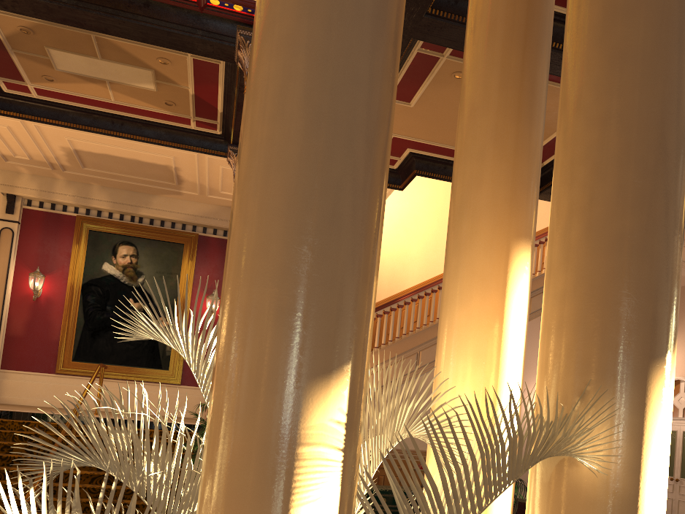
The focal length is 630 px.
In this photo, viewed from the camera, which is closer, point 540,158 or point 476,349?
point 476,349

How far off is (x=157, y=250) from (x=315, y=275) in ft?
46.4

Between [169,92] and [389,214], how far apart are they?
772 cm

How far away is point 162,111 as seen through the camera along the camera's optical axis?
10.4m

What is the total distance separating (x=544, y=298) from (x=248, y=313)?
815 millimetres

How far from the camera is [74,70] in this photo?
31.2 feet

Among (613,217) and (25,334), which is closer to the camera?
(613,217)

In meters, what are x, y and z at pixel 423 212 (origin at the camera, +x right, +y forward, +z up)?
(2.09, 16.69, 1.11)

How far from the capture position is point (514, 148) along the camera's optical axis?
2461 millimetres

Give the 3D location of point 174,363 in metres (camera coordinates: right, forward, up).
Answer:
(-3.71, 14.36, -2.38)

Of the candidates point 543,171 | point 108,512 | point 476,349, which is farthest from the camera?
point 543,171

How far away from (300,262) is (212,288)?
45.7ft

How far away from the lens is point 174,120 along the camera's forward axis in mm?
10669

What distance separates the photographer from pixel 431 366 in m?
11.9

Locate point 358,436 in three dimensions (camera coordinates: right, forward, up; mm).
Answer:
(40, 1377, -397)

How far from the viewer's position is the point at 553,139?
9672 mm

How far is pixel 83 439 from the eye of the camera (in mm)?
1731

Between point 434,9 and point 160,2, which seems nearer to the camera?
point 434,9

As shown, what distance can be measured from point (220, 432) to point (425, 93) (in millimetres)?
8073

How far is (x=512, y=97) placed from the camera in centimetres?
251

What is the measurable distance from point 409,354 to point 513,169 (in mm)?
9701

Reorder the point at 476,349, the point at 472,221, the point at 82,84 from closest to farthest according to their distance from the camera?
1. the point at 476,349
2. the point at 472,221
3. the point at 82,84

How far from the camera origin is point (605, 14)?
172 centimetres
